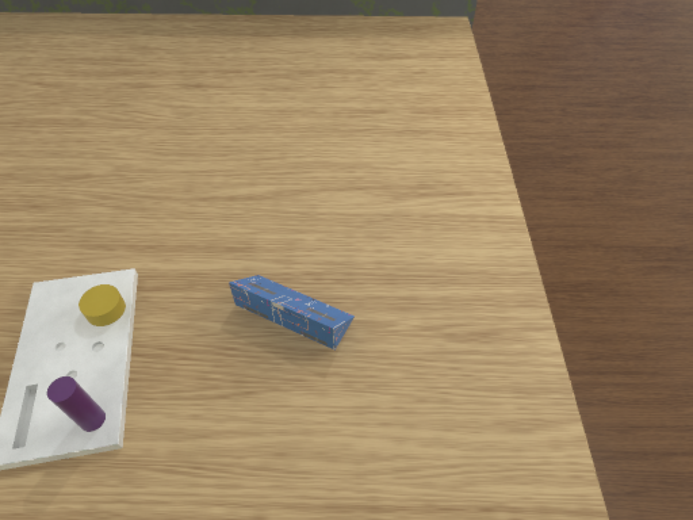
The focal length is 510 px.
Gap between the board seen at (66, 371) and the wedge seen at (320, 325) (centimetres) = 9.9
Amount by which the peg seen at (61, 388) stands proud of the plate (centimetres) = 6.0
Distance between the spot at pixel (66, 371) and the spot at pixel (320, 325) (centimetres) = 23.0
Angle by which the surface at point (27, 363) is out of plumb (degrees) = 90
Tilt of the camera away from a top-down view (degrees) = 39
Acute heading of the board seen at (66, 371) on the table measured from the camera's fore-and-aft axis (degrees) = 11
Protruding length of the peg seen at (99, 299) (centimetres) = 1.7
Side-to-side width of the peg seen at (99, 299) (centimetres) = 3.7
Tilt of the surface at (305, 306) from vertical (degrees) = 48
